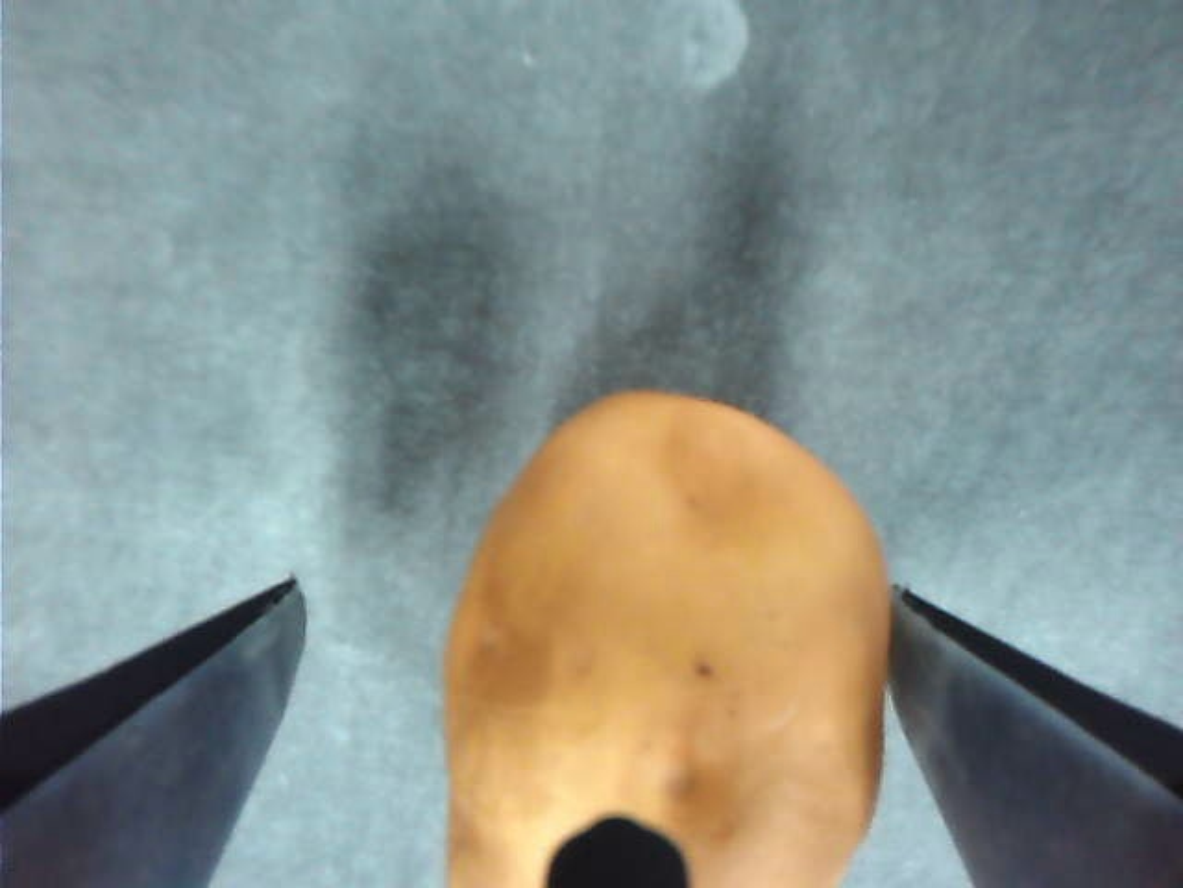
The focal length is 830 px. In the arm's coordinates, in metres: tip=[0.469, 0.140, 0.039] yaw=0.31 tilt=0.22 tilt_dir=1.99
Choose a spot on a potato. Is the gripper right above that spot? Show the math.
Potato: at (668, 665)
Where the gripper would land: (605, 602)
Offset right in the image ≈ 0.008 m
Offset up in the image ≈ 0.005 m, ignoring height (the point only appears below the landing spot because of the viewpoint)
Image right, in the arm's axes = (cos(yaw), sin(yaw)) = (cos(0.31), sin(0.31)) = (0.952, 0.305)
Image up, in the arm's axes = (-sin(yaw), cos(yaw)) = (-0.305, 0.952)
Move = offset right × image right + offset up × image up = 0.008 × (0.952, 0.305) + 0.005 × (-0.305, 0.952) = (0.006, 0.007) m
Goal = tip + move = (0.469, 0.140) + (0.006, 0.007) = (0.475, 0.147) m
Distance to move = √(0.006² + 0.007²) = 0.009 m
Lined up (within 0.02 m)? 0.009 < 0.02, so yes
